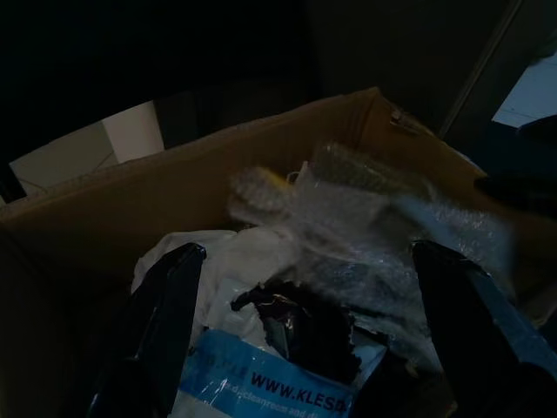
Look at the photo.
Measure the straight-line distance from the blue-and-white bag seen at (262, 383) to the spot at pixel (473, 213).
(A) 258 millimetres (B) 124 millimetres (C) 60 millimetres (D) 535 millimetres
A
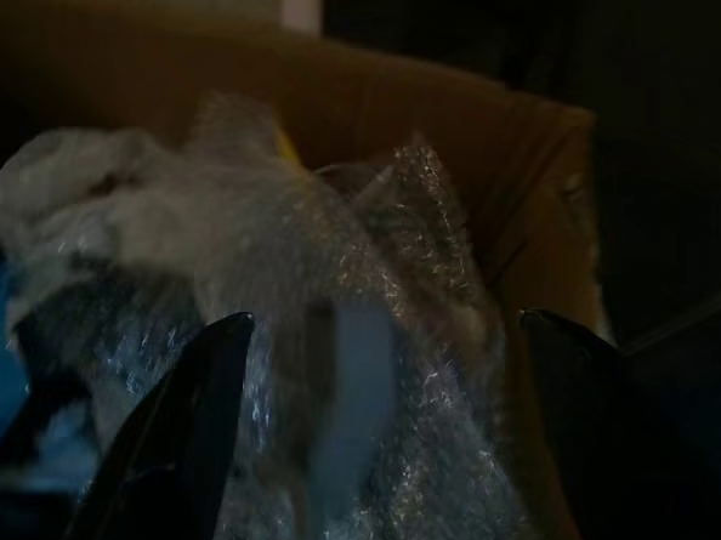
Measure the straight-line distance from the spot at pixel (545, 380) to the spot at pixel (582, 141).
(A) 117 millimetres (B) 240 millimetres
B
